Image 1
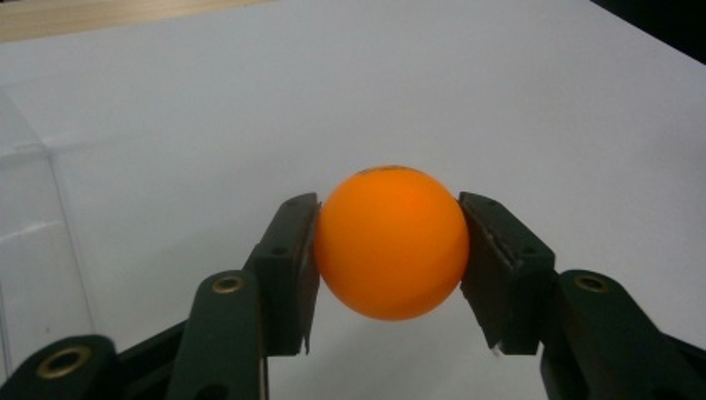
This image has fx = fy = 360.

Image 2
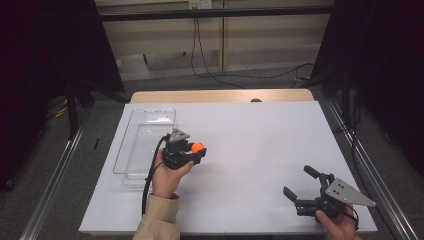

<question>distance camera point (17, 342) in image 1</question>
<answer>5.8 inches</answer>
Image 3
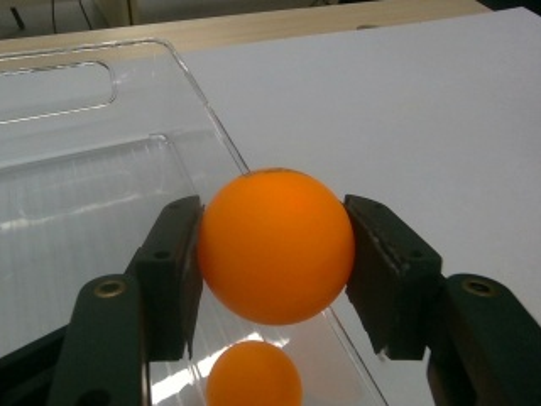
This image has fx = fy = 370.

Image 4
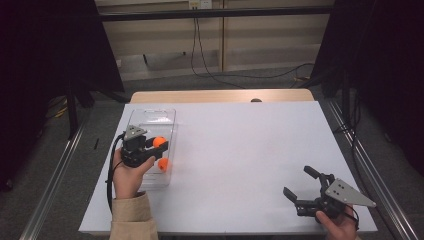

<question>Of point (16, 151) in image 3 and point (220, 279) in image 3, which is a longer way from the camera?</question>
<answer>point (16, 151) in image 3</answer>
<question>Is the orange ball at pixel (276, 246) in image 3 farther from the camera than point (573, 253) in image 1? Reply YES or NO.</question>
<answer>NO</answer>
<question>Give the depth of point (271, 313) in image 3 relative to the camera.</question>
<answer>3.2 inches</answer>
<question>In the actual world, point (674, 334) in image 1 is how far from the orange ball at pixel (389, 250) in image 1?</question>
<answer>8.5 inches</answer>
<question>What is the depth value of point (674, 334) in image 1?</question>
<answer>7.6 inches</answer>
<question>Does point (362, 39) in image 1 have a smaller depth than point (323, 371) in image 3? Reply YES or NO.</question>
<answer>NO</answer>
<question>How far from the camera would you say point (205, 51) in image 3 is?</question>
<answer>14.0 inches</answer>
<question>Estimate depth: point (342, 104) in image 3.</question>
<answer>13.5 inches</answer>
